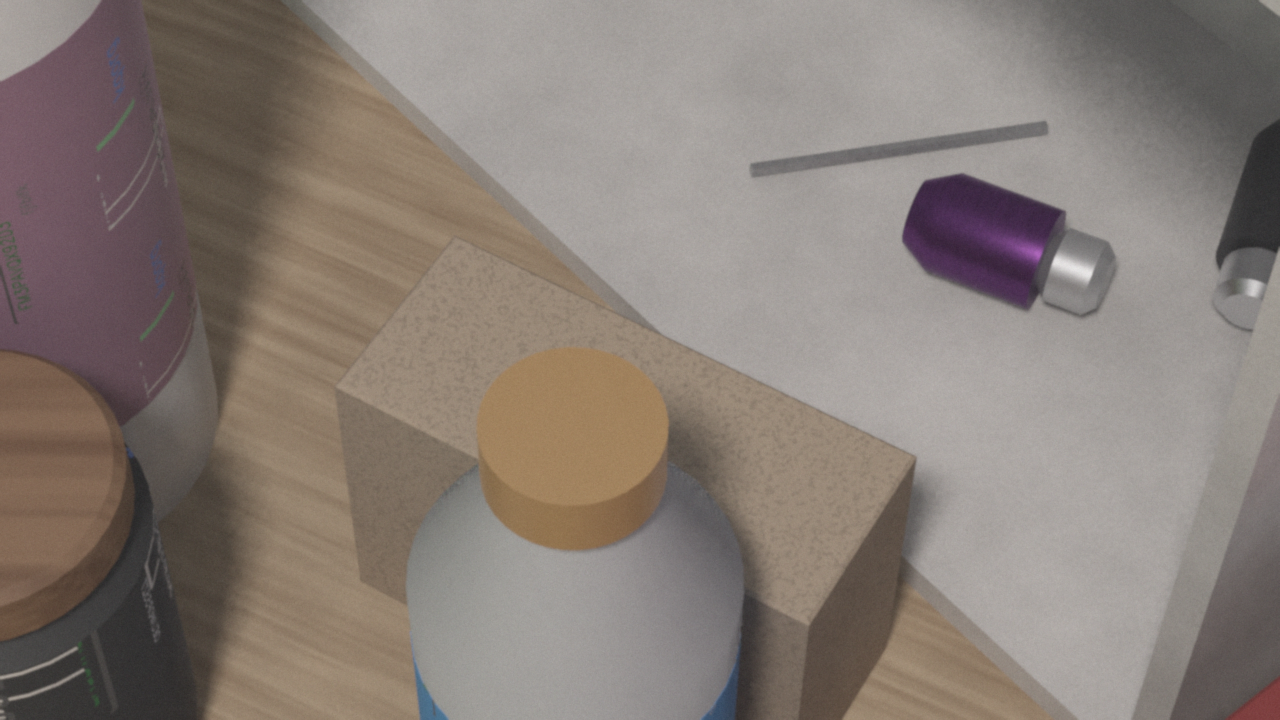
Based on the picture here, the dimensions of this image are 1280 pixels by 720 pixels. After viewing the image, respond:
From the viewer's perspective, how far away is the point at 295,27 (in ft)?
2.277

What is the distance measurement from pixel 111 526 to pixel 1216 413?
0.820 ft

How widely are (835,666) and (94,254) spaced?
0.162 metres

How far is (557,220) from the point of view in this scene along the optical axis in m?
0.650

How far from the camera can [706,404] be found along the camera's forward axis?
541 mm

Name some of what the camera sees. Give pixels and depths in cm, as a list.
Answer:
- plug [1005,245]: 62.1 cm

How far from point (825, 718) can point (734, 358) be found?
3.77 inches

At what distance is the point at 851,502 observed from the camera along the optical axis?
528 mm

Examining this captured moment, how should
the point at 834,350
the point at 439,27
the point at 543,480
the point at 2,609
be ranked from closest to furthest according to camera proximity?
the point at 543,480 < the point at 2,609 < the point at 834,350 < the point at 439,27

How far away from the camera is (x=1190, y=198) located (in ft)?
2.152

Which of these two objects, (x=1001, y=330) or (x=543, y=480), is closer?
(x=543, y=480)

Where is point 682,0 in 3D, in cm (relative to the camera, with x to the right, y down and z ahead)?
(1.0, -8.7, 69.0)

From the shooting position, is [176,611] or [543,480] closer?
[543,480]

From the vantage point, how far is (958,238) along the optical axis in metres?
0.624

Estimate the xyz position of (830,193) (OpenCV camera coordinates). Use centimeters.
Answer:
(4.4, -3.8, 65.6)

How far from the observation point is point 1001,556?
59.9cm

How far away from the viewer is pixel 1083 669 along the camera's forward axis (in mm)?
583

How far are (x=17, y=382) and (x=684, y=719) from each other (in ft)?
0.452
